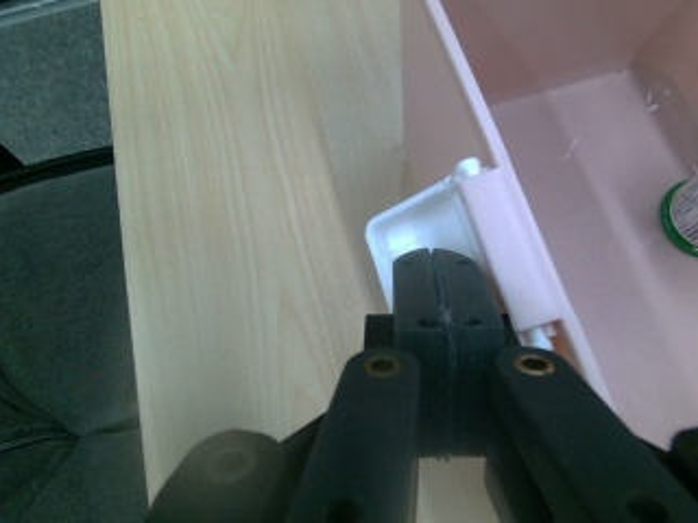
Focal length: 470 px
The point at (75, 256) is less than 50 cm from camera, true? -> yes
The open pink plastic box near (583, 140): less than 10 cm from camera? -> no
Depth-wise, the point at (38, 157) or the point at (446, 35): which comes first? -> point at (446, 35)
Which is closer to the camera if you compare the point at (33, 219) and the point at (171, 219)? -> point at (171, 219)
At what distance from the camera does the point at (380, 92) appear (cm)? Roughly is fine. -> 25
How far back from the lens is the point at (539, 129) (cm)? Roughly is fine. -> 23
Find the distance between the point at (33, 219) and the open pink plastic box near (583, 140). [cm] Roughly is fine. -> 34
